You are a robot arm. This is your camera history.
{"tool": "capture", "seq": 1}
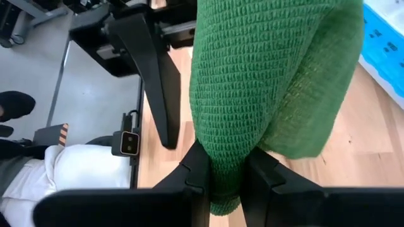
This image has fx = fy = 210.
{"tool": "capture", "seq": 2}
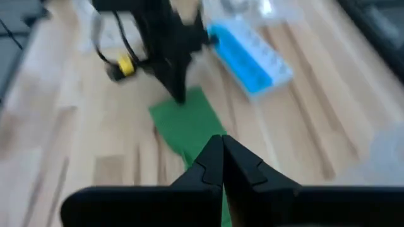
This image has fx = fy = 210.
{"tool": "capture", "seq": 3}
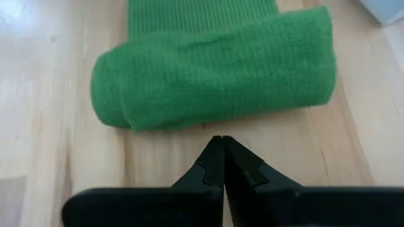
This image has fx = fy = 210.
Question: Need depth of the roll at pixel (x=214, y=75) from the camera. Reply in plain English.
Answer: Approximately 0.092 m.

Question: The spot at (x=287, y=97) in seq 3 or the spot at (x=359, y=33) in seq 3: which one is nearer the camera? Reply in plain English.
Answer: The spot at (x=287, y=97) in seq 3 is the nearer one.

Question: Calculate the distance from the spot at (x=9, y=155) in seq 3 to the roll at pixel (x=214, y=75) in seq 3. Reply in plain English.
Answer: Close to 0.121 m.

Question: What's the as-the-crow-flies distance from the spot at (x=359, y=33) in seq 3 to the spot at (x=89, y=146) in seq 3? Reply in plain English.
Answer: About 0.176 m, straight-line.

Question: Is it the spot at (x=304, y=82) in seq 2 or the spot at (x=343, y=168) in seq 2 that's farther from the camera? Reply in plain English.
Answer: The spot at (x=304, y=82) in seq 2 is more distant.

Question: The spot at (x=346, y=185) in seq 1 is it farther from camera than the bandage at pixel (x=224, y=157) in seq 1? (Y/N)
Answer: Y

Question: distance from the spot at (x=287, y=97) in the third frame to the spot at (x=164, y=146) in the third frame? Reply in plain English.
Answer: Around 0.068 m.

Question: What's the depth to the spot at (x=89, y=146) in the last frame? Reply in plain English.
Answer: Estimated at 0.113 m.

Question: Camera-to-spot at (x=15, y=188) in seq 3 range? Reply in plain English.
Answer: Approximately 0.108 m.

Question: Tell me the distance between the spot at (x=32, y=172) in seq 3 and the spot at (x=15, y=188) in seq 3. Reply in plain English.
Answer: 0.011 m or so.

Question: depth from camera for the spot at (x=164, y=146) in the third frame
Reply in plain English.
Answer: Its depth is about 0.112 m.

